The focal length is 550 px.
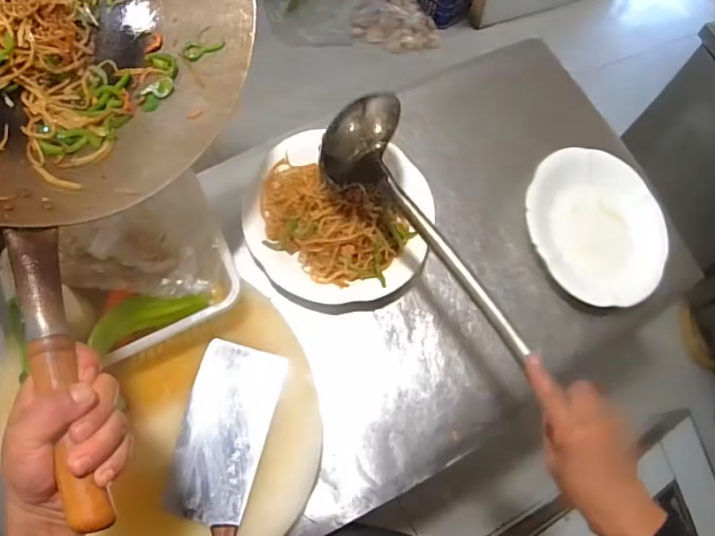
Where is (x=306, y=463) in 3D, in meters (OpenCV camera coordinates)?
(-0.055, 0.223, 0.591)

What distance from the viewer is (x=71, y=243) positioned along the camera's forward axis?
529 mm

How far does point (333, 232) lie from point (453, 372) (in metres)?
0.232

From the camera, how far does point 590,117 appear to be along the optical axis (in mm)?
839

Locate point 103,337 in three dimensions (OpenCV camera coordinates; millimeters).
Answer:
(-276, 76, 543)

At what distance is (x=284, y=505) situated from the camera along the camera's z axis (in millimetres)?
570

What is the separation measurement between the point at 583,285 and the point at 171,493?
1.922 ft

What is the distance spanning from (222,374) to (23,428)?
1.083 ft

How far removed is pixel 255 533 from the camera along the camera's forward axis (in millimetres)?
551

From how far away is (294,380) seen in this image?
0.609 m

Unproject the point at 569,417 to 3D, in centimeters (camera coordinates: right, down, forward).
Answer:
(18.8, 12.9, 43.8)

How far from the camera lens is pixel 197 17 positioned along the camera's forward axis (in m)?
0.479

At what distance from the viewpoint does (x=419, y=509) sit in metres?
1.389

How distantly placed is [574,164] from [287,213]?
424mm

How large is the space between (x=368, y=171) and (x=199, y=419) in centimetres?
33.4

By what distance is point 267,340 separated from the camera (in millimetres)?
619

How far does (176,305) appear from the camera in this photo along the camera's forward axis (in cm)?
58.4
